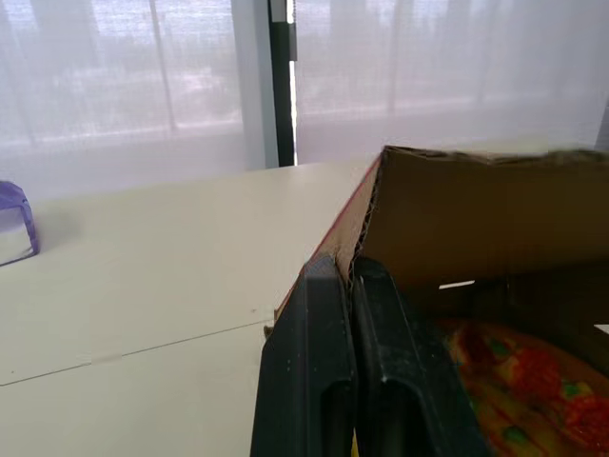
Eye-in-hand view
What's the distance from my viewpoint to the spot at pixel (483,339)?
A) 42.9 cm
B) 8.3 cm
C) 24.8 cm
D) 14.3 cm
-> C) 24.8 cm
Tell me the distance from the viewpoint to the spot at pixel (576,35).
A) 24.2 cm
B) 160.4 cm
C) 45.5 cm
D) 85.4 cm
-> D) 85.4 cm
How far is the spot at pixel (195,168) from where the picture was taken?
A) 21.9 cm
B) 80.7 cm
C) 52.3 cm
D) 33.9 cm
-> B) 80.7 cm
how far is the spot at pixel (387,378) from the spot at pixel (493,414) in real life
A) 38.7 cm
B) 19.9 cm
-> B) 19.9 cm
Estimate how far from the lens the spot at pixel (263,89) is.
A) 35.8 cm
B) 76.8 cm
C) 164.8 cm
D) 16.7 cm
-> B) 76.8 cm
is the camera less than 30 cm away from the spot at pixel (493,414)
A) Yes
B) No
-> A) Yes
